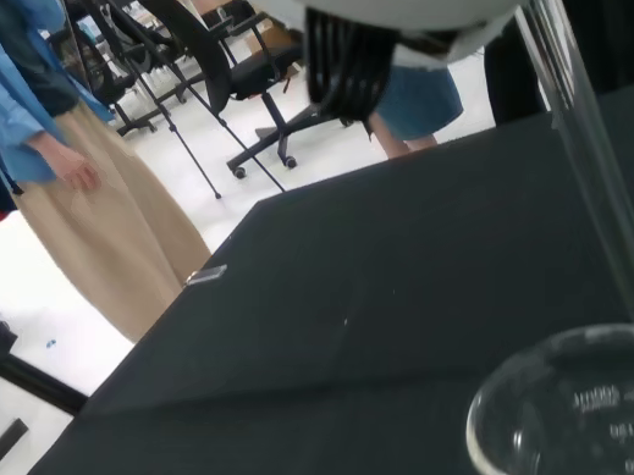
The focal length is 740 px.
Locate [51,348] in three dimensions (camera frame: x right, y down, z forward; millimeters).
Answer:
(-1028, 433, 2935)

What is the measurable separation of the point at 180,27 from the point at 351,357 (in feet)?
10.04

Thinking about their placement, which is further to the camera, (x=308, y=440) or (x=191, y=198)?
(x=191, y=198)

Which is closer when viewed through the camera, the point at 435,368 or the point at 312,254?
the point at 435,368

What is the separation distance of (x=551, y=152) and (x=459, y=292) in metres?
0.17

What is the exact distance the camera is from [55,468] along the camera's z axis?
52.4 cm

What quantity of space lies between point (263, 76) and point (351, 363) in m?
3.02

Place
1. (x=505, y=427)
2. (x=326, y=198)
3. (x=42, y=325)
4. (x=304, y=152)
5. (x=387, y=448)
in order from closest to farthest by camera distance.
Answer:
(x=505, y=427) < (x=387, y=448) < (x=326, y=198) < (x=42, y=325) < (x=304, y=152)

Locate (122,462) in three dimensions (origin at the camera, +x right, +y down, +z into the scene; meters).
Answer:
(-0.126, 0.147, 0.489)

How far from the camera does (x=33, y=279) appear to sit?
12.727 ft

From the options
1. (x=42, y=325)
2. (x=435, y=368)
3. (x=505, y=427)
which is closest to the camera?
(x=505, y=427)

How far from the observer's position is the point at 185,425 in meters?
0.49

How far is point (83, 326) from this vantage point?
2.97 meters

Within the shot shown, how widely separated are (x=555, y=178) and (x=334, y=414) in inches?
9.74

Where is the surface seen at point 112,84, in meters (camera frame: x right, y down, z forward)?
(-1.539, -1.155, 5.724)

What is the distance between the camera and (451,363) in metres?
0.41

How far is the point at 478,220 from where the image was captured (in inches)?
21.35

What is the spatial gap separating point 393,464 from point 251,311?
0.25 meters

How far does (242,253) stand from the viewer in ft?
2.34

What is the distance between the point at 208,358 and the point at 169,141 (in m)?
4.84

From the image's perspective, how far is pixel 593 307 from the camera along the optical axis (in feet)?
1.30

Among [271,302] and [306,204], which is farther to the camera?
[306,204]

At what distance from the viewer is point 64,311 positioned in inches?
127.49
